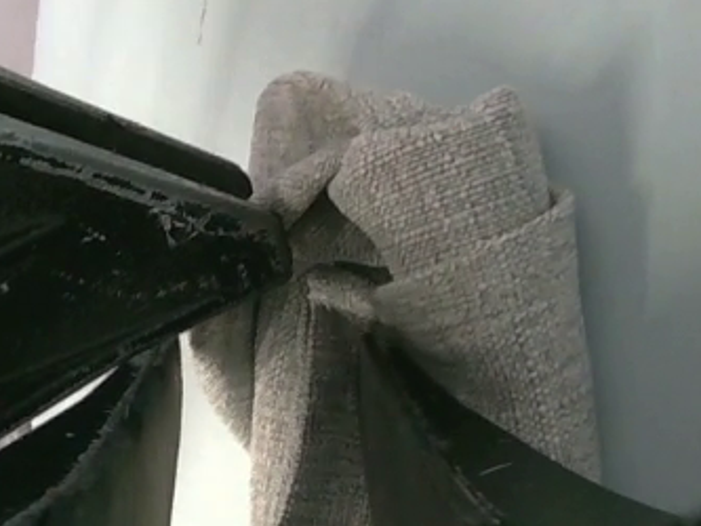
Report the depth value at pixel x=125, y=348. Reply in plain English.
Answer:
12.6 centimetres, roughly.
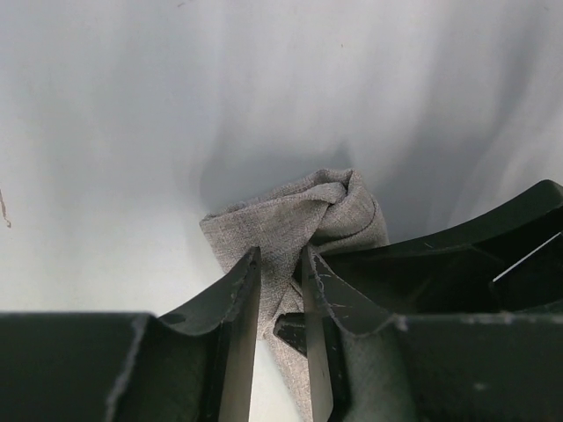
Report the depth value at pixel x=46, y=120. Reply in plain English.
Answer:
13.5 centimetres, roughly.
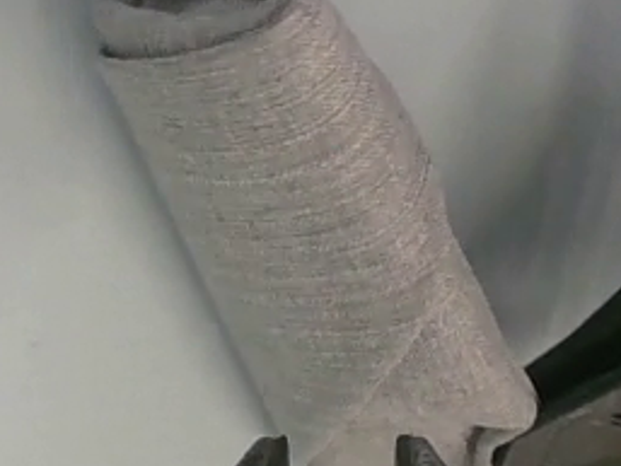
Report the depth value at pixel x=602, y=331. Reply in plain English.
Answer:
26.8 centimetres, roughly.
